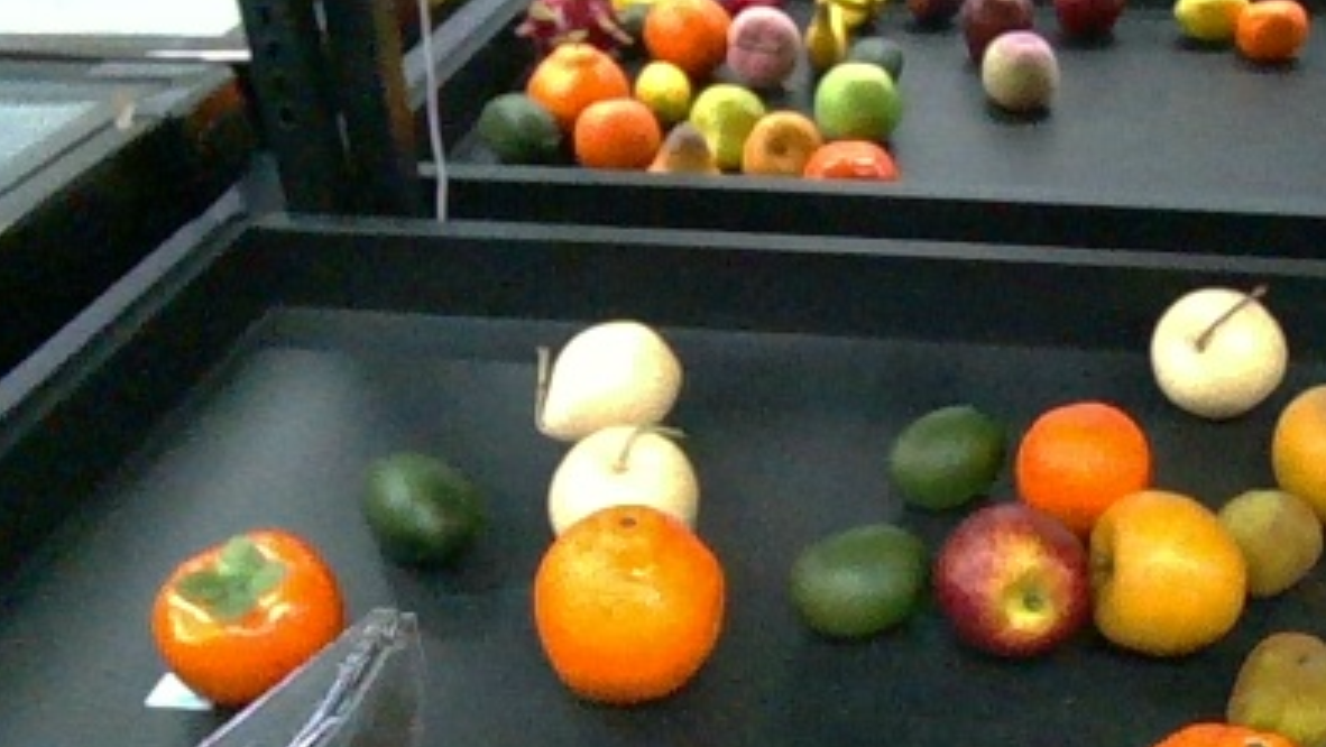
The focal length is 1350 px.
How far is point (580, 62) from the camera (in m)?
1.349
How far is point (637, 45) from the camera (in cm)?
153.2
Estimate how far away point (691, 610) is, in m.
0.672
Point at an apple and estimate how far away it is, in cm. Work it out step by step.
Position in the image: (1014, 573)
Opposite edges: (1013, 503), (1013, 657)
Span in pixels = 657 − 503 = 154 px
Physical span ≈ 8.3 cm
Depth = focal length × physical span / span in pixels = 1350 × 8.3 / 154 = 72.8 cm
